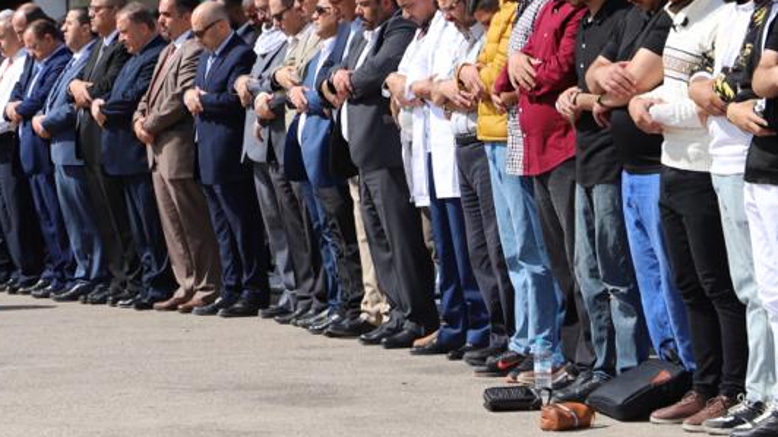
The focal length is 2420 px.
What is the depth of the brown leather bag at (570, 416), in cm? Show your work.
Opposite edges: (539, 417), (594, 415)
Physical size ≈ 22.5 cm
Apparent size = sqrt((594 - 539)^2 + (417 - 415)^2) = 55 px
Distance = focal length * physical size / apparent size = 2420 * 22.5 / 55 = 990.0 cm
